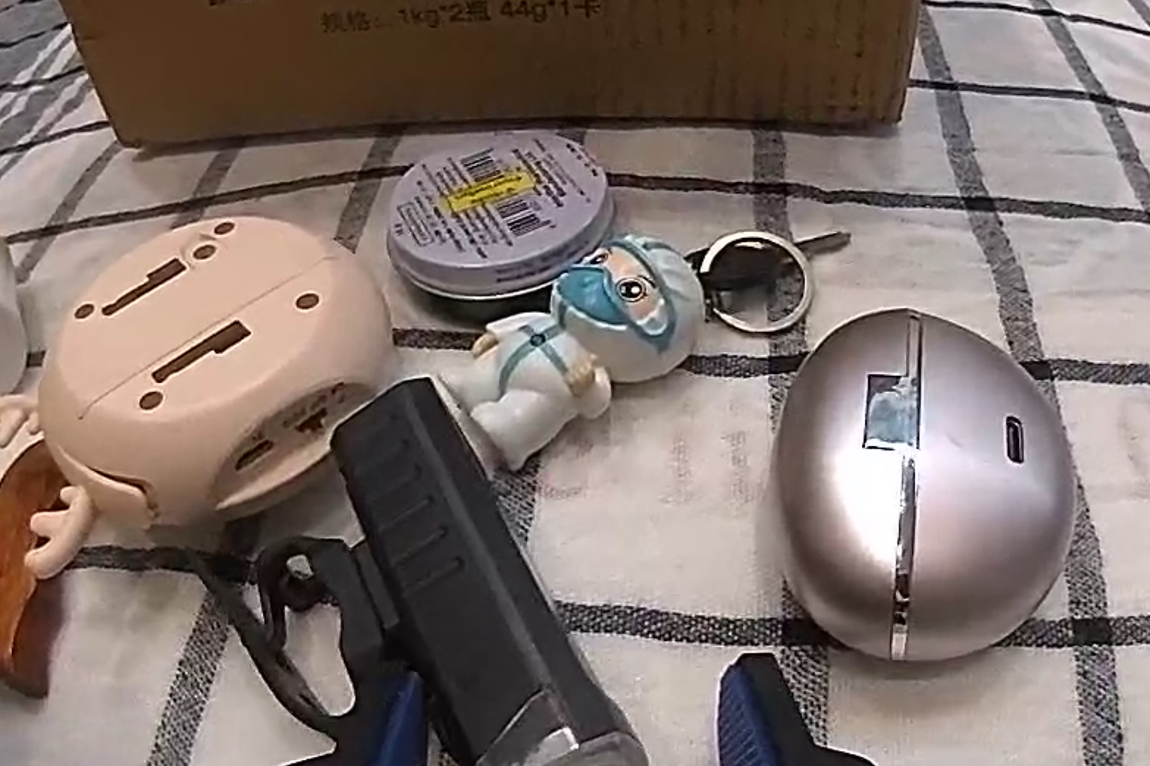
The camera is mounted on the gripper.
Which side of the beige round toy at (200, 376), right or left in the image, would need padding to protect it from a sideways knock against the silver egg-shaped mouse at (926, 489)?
right
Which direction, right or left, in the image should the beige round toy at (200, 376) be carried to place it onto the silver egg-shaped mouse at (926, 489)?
right
